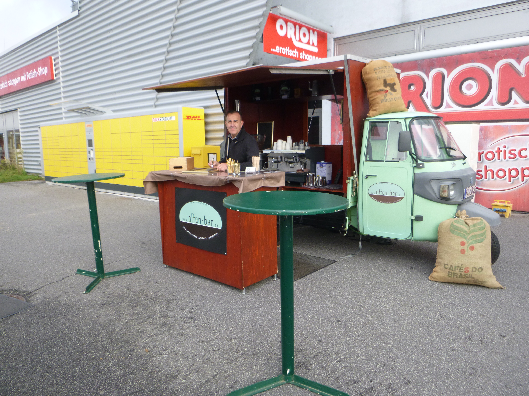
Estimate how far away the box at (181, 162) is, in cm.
465.1
